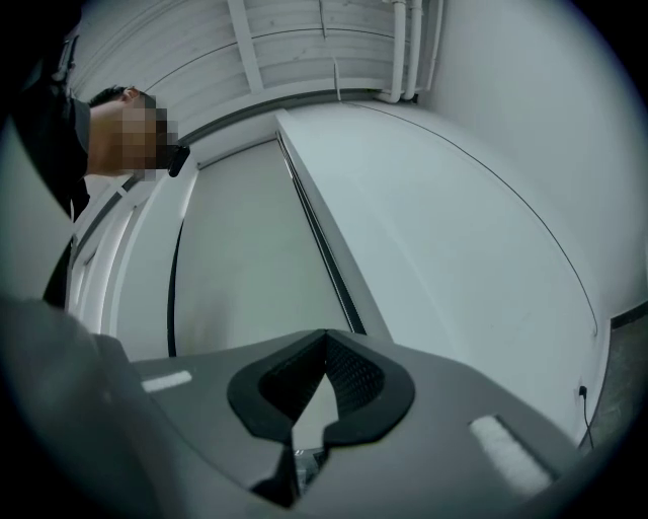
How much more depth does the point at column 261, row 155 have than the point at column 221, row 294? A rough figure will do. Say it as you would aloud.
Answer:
Four hundred three millimetres.
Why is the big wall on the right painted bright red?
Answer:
The wall on the right isn't red; it's white.
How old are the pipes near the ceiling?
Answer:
Can't tell from the photo.
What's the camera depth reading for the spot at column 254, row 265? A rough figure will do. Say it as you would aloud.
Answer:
Five hundred sixty-five millimetres.
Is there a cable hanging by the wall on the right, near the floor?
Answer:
Yes, a dark cable hangs by the wall at the lower right.
